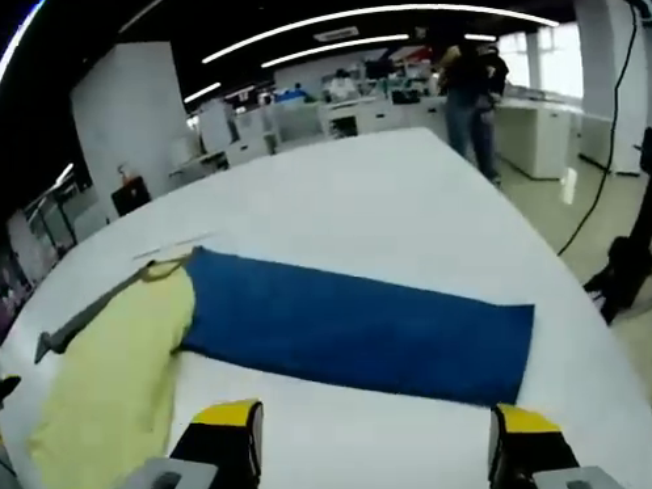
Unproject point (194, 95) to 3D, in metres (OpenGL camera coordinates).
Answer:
(-2.576, 2.878, -4.343)

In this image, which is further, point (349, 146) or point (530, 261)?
point (349, 146)

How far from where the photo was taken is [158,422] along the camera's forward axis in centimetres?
17.0

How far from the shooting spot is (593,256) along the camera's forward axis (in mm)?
1120

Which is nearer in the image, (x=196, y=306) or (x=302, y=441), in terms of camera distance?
(x=302, y=441)

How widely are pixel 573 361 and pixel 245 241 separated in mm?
409

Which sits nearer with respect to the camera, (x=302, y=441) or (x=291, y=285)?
(x=302, y=441)

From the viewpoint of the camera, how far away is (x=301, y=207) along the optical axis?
0.45 metres

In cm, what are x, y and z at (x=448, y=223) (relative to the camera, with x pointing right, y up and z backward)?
(14.1, 2.7, -30.3)

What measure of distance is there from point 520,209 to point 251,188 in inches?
75.41

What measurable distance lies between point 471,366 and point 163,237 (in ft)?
2.08

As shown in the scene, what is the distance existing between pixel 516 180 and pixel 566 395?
103.24 inches

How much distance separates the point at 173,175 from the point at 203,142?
670 mm

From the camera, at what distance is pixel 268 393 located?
17.8 centimetres

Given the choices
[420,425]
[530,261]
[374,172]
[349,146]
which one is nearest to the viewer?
[420,425]

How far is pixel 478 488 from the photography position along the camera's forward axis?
0.09 meters

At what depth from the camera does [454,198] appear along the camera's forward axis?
350 mm

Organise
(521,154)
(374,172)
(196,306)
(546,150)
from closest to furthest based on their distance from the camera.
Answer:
(196,306)
(374,172)
(546,150)
(521,154)

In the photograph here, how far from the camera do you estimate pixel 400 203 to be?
14.59 inches

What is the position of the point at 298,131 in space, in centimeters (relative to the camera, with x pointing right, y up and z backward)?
(-25.6, 95.7, -222.7)

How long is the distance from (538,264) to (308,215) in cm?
30.9

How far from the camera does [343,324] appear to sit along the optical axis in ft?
0.70

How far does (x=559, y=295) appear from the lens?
168mm
